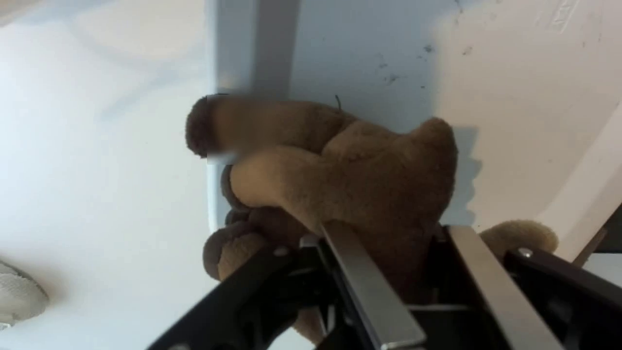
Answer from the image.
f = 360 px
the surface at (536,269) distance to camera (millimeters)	114
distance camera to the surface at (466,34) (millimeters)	183
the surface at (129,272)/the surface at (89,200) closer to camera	surface at (89,200)
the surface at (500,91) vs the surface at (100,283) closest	surface at (500,91)
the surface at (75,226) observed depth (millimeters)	448
